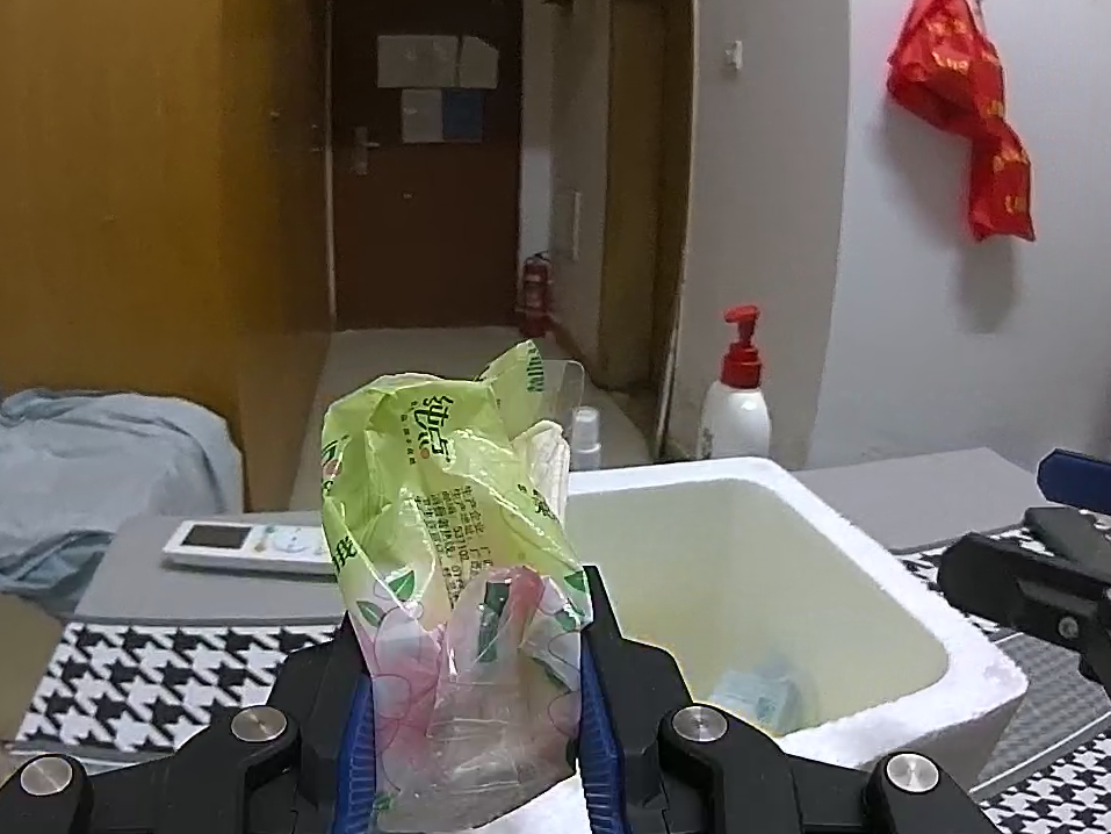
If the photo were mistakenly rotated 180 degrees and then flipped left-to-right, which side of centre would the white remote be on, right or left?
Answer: left
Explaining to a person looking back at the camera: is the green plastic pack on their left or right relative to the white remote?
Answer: left
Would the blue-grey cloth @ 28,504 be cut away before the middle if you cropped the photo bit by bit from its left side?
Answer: yes
